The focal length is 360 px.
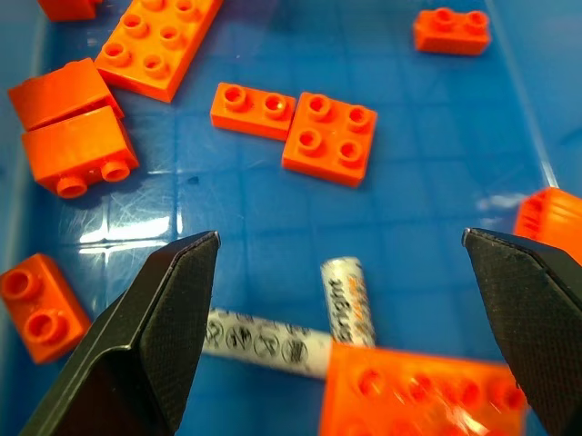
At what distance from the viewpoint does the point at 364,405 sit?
0.093 meters

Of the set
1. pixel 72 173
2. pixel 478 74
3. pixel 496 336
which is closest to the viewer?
pixel 496 336

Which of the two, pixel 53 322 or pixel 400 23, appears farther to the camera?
pixel 400 23

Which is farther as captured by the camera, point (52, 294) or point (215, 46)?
point (215, 46)

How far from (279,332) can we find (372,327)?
1.17 inches

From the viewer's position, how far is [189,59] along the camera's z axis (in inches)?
5.93

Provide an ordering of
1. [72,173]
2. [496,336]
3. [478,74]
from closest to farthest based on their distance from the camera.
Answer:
[496,336] → [72,173] → [478,74]

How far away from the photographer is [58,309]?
0.109 metres

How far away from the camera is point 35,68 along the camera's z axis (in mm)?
140

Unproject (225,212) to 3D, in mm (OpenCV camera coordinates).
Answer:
(-23, -2, 135)

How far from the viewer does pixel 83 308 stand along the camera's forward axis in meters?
0.118

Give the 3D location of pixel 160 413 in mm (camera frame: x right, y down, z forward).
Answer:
(-23, 36, 64)

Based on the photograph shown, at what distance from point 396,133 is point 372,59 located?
40 mm

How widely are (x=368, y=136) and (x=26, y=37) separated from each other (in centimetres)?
14.2

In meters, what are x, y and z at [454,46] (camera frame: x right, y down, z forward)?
(0.079, -0.081, 0.167)

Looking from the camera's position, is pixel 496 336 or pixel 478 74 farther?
pixel 478 74

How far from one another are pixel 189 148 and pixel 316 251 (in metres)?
0.064

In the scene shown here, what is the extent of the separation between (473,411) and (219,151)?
0.120 metres

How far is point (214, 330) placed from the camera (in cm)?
11.3

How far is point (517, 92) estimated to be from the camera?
0.167m

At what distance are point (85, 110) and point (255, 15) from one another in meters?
0.088

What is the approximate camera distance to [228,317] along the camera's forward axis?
11.4 cm

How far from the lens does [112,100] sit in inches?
5.16
